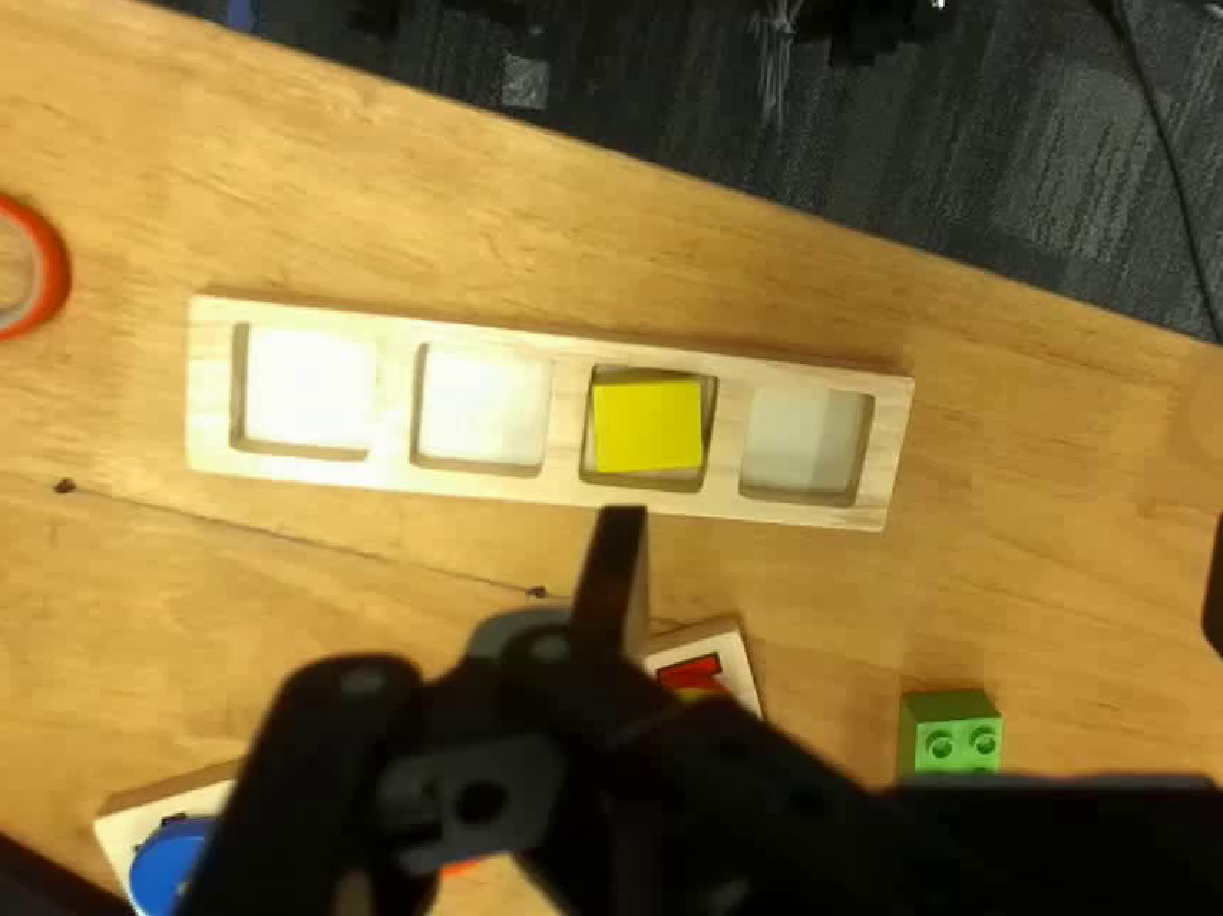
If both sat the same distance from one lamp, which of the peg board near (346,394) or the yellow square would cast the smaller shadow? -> the yellow square
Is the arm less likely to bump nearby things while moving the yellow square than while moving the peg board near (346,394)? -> yes
